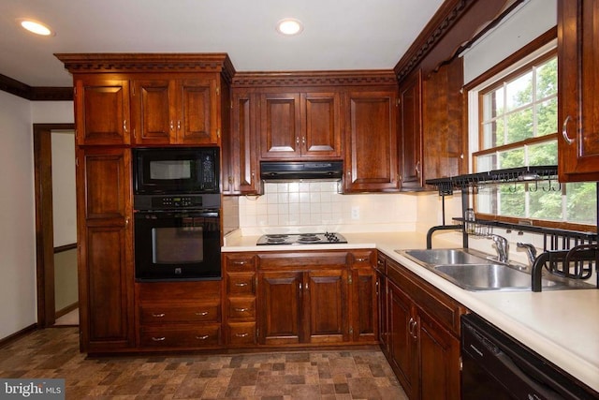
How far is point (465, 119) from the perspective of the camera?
2305 millimetres

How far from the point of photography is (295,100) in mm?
2713

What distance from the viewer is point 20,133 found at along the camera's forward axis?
9.64 feet

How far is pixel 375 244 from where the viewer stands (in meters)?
2.50

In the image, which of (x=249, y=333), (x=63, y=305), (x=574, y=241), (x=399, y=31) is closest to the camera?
(x=574, y=241)

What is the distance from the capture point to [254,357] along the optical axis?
2.50 metres

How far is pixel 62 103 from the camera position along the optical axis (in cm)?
307

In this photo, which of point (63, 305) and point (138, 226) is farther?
point (63, 305)

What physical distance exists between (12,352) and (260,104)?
2.99 meters

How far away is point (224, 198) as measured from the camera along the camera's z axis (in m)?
2.60

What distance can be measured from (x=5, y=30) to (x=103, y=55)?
1.75 feet

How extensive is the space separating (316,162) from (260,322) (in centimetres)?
140

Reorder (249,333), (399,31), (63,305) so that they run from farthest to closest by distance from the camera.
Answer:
(63,305), (249,333), (399,31)

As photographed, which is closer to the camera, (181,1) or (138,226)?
(181,1)

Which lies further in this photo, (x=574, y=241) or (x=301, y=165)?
(x=301, y=165)

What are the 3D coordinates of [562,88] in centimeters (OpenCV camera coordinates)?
(87, -37, 102)

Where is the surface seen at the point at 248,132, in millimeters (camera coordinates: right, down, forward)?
(-446, -589, 2713)

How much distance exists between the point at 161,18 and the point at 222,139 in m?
0.87

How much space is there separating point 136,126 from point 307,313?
1.97 metres

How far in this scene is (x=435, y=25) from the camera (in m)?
1.89

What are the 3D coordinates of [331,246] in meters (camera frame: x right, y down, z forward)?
(0.26, 0.37, 2.48)

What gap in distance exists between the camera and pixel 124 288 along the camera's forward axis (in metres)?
2.41

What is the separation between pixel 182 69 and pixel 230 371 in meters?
2.30
